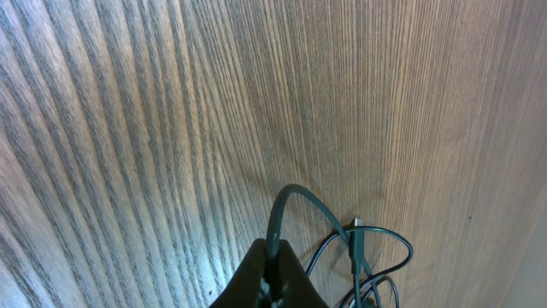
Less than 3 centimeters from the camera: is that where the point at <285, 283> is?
No
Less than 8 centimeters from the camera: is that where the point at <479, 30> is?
No
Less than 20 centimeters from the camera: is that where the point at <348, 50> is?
Yes
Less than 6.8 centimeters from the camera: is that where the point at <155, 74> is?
No
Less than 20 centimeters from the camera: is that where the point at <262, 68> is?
Yes
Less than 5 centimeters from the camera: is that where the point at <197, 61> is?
No
